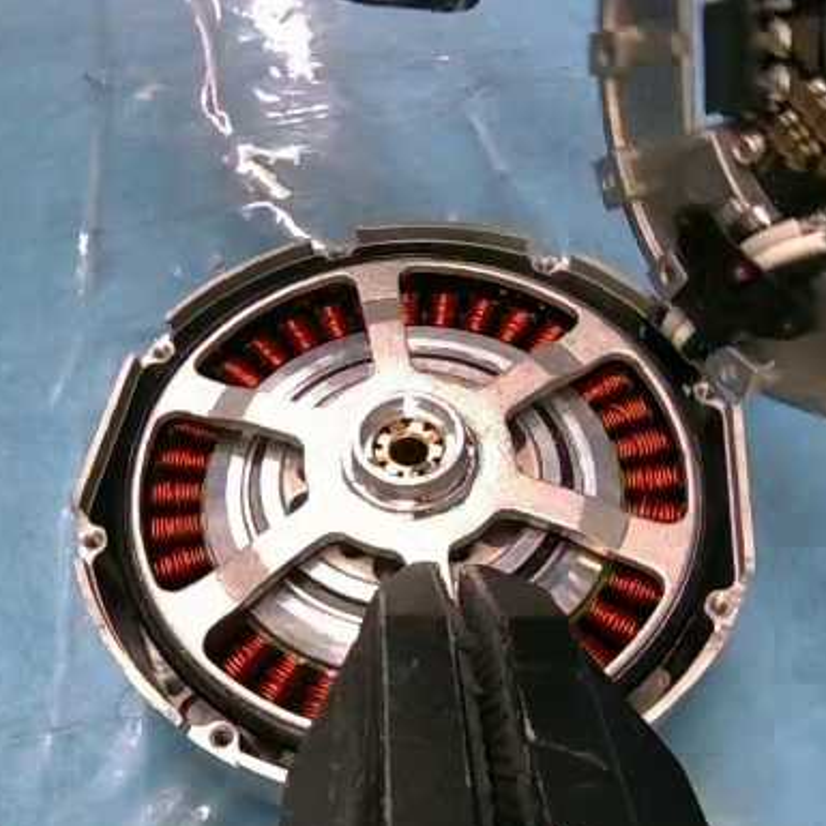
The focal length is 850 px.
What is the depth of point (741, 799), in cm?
12.1
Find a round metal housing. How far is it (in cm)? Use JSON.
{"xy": [393, 400], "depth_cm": 12.1}
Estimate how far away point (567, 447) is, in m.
0.121
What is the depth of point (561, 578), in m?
0.115
